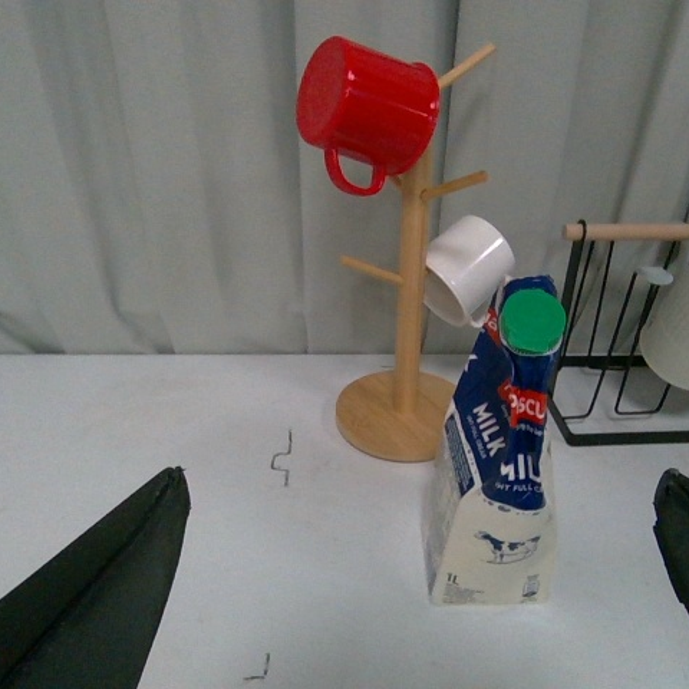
With the gripper opened to 50 mm, will the cup at x=366, y=106 fit between the fingers? Reply YES or NO.
=> NO.
Need depth of the cup at x=366, y=106 from the camera. Measure in mm. Roughly is fine. Digits only.
=> 340
